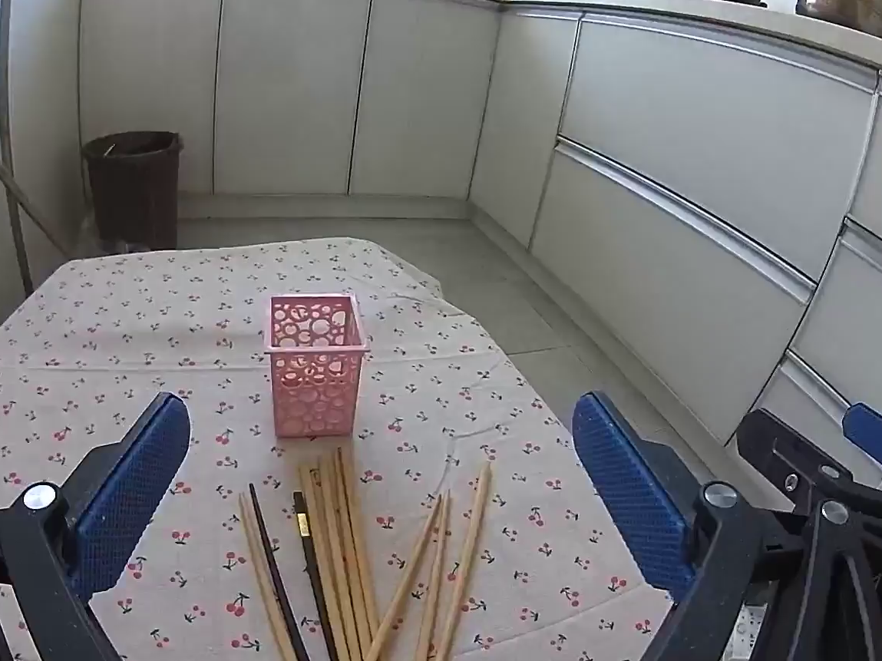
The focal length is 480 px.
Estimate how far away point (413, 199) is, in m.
1.49
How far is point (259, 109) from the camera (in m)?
1.21
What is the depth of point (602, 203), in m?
0.94
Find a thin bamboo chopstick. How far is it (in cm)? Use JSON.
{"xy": [258, 543], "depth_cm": 28.4}
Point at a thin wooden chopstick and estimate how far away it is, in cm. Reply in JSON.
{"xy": [483, 477], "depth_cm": 36.0}
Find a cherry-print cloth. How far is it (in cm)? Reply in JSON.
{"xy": [560, 616], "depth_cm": 24.6}
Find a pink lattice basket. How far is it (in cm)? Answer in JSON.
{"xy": [313, 348], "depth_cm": 33.5}
